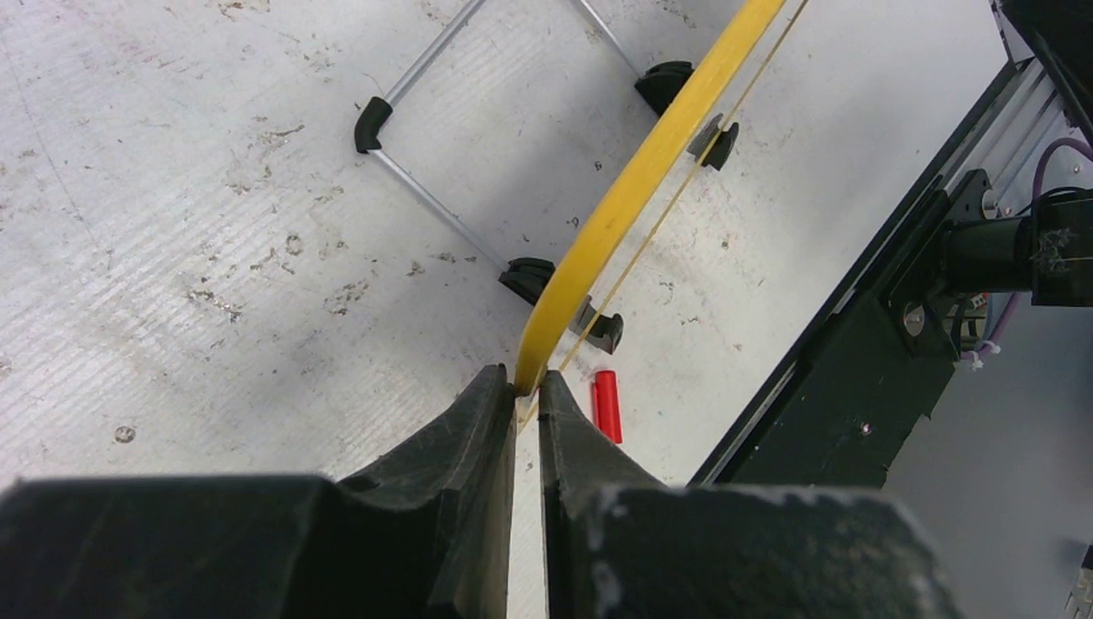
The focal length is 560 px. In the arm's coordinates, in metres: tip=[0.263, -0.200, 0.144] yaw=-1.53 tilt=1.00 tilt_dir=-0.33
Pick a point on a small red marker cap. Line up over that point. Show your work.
Small red marker cap: at (605, 387)
Where the gripper would land: (399, 354)
Offset right in the picture ≈ 0.115 m
Offset up in the picture ≈ -0.020 m
Picture right, in the arm's axes = (cos(yaw), sin(yaw)) = (cos(-1.53), sin(-1.53)) = (0.041, -0.999)
Picture up, in the arm's axes = (-sin(yaw), cos(yaw)) = (0.999, 0.041)
Move = offset right · picture right + offset up · picture up = 0.115 · (0.041, -0.999) + (-0.020) · (0.999, 0.041) = (-0.015, -0.116) m
Goal = tip + move = (0.263, -0.200) + (-0.015, -0.116) = (0.248, -0.316) m
Distance to move = √((-0.015)² + (-0.116)²) = 0.117 m
Lined up to begin with (within 0.02 m)? 0.117 ≥ 0.02, so no
